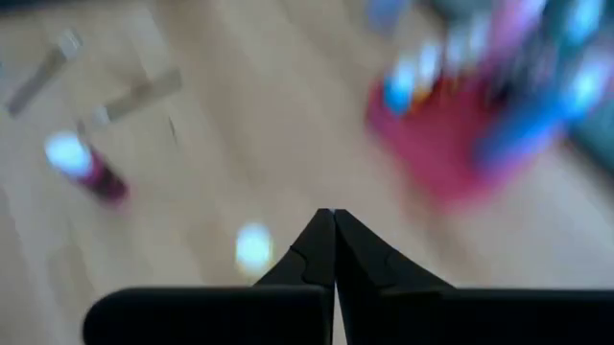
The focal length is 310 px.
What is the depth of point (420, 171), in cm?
40.7
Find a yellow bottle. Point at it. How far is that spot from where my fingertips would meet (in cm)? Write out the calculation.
Where the fingertips would meet: pixel (335, 223), depth ≈ 10.9 cm
Yellow bottle: pixel (252, 245), depth ≈ 24.8 cm
Ahead = object depth - fingertip depth = 24.8 - 10.9 = 13.9 cm
Right of the fingertips ≈ -5.3 cm
Down from the fingertips ≈ 4.2 cm
Distance = √(ahead² + right² + down²) = √(13.9² + (-5.3)² + 4.2²) = 15.5 cm
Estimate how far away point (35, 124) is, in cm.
37.3
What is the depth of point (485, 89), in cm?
46.7
